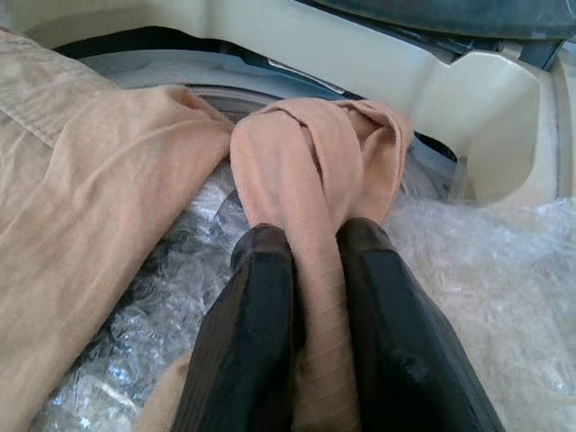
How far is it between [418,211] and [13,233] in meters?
0.115

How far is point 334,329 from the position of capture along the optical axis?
0.069 metres

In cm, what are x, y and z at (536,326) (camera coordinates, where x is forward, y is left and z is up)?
(9.3, -6.2, -2.9)

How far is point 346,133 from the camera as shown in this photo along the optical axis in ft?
0.351

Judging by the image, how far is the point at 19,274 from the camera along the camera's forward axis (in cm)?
9.1

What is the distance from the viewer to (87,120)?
12.0 cm

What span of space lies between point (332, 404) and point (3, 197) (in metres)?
0.107

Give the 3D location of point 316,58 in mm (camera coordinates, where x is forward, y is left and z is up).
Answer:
(404, -29, 170)

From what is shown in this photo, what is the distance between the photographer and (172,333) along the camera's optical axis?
3.51 inches

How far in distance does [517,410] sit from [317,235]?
0.190ft

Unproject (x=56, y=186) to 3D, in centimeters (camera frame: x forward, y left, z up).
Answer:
(10.5, 6.7, 0.7)

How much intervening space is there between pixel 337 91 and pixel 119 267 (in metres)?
0.370

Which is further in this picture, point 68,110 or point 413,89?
point 413,89

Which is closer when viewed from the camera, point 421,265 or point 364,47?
point 421,265

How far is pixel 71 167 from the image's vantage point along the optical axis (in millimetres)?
108

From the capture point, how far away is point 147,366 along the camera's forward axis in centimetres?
8.4

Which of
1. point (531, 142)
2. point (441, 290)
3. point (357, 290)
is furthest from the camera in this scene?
point (531, 142)

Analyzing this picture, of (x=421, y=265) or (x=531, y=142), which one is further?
(x=531, y=142)

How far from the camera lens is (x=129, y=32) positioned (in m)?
0.411

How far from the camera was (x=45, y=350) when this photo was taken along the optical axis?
0.083 m

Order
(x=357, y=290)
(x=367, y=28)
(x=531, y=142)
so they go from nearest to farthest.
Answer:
(x=357, y=290) → (x=531, y=142) → (x=367, y=28)

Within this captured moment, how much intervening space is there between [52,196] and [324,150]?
3.06 inches

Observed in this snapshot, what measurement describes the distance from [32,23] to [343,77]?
0.980ft
